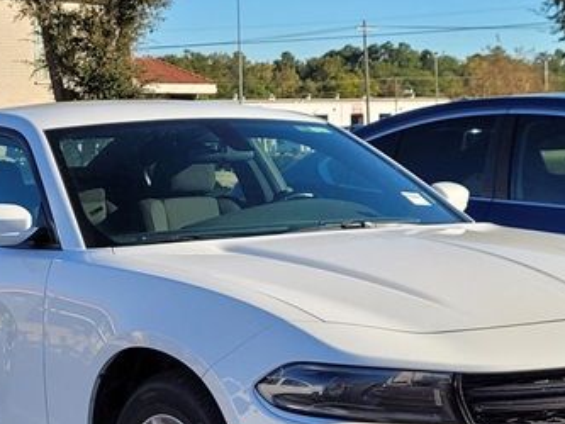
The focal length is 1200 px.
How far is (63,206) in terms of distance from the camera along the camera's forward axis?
4.37m

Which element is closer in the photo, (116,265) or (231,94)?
(116,265)

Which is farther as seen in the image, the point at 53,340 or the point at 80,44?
the point at 80,44

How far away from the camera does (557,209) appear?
624 centimetres

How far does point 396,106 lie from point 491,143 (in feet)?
237

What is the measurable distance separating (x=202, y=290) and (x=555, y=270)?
3.89 feet

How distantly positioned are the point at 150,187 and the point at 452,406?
5.82ft

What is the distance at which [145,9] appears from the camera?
30632mm

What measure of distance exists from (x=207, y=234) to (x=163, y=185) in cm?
33

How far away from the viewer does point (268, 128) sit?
5.20m

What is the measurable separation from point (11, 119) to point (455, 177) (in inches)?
112

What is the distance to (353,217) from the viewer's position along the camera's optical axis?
15.5 ft

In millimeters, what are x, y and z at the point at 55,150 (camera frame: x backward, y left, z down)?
(-4608, 867, -236)

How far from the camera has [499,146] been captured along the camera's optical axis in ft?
21.7

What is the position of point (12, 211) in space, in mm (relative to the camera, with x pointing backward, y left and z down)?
(-4293, 962, -3)

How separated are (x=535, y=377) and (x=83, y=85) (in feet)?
90.6

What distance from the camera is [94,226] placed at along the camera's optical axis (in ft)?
14.2

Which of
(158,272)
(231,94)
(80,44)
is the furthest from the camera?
(231,94)

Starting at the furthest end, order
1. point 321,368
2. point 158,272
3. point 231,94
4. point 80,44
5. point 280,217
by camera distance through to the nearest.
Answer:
point 231,94
point 80,44
point 280,217
point 158,272
point 321,368

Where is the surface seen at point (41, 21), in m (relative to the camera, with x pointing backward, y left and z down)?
(-29.82, 5.91, -4.67)

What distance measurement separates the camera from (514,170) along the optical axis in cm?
651

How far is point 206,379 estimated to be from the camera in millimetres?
3449

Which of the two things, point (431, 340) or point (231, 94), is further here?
point (231, 94)
